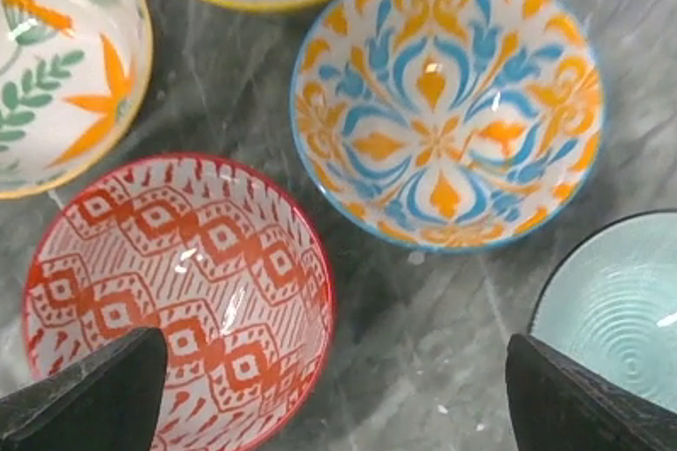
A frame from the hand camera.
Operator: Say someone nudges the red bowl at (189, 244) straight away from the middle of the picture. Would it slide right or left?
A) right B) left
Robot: B) left
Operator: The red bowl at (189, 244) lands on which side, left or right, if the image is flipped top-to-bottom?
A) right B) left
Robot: B) left
